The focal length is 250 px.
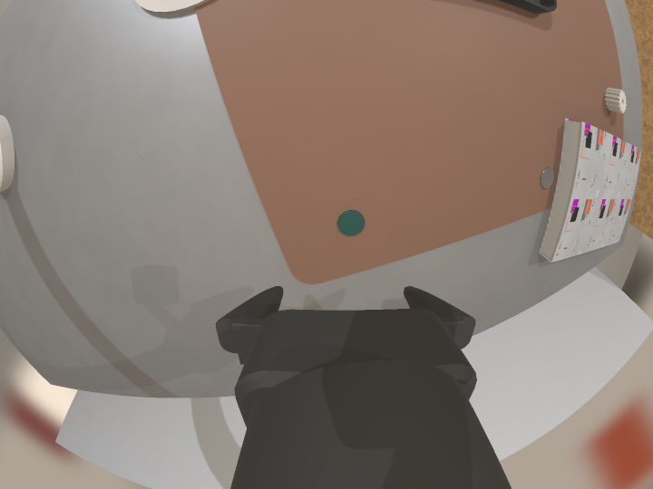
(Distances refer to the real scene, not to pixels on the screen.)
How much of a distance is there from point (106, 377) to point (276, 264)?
408 millimetres

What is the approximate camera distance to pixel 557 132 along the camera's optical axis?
0.150 metres

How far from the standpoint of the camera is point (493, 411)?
24.3cm

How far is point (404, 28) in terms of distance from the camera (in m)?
0.115

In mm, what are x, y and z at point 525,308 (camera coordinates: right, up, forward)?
(268, -86, 261)

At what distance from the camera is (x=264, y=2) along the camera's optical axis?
0.101 meters

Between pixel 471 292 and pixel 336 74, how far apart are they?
0.231m

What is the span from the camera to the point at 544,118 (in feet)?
0.472

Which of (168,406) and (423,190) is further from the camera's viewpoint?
(168,406)

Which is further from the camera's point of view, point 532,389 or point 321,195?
point 532,389

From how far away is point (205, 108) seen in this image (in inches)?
5.23

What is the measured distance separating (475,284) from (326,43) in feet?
0.805

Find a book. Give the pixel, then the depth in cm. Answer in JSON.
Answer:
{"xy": [589, 192], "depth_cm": 15.7}

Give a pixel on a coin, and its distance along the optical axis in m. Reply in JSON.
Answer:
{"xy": [351, 223], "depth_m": 0.177}

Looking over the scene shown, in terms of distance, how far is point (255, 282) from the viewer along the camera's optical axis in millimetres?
199

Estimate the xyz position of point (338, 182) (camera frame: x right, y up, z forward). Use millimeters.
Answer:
(8, 41, 164)

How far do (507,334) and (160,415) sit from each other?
0.682 meters

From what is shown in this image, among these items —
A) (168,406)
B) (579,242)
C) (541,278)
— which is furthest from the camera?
(168,406)

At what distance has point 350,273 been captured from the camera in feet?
0.658
